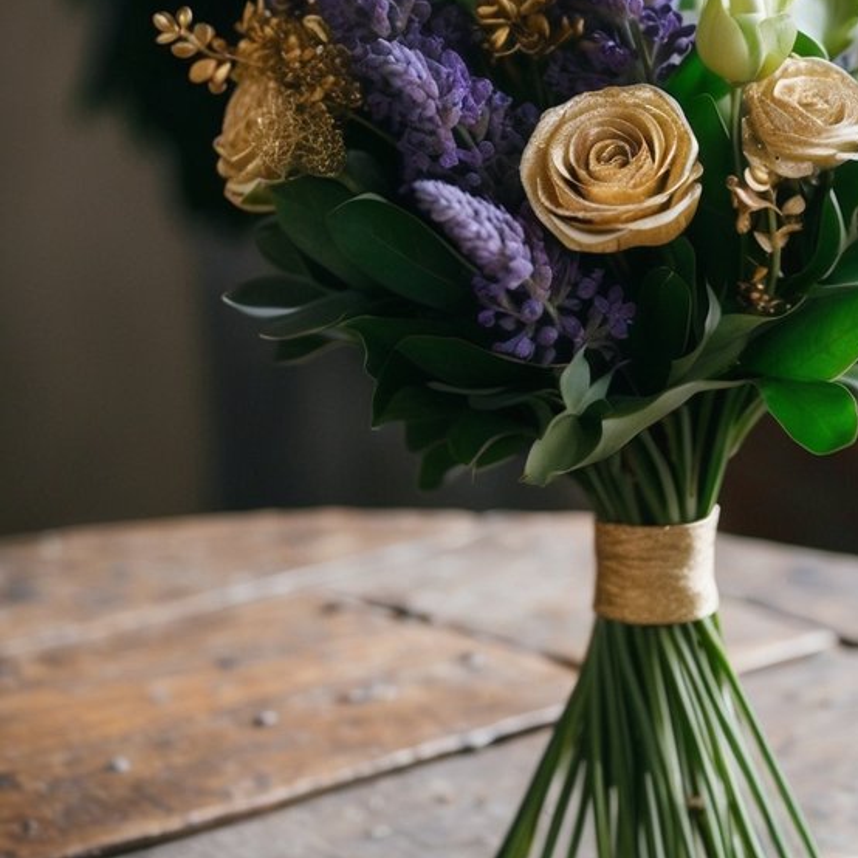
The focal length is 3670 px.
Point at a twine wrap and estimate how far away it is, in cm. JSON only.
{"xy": [655, 573], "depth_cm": 104.4}
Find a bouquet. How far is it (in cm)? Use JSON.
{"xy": [638, 129], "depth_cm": 95.9}
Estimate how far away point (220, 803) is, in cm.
115.8
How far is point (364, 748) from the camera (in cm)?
119.8
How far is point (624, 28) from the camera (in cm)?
98.2
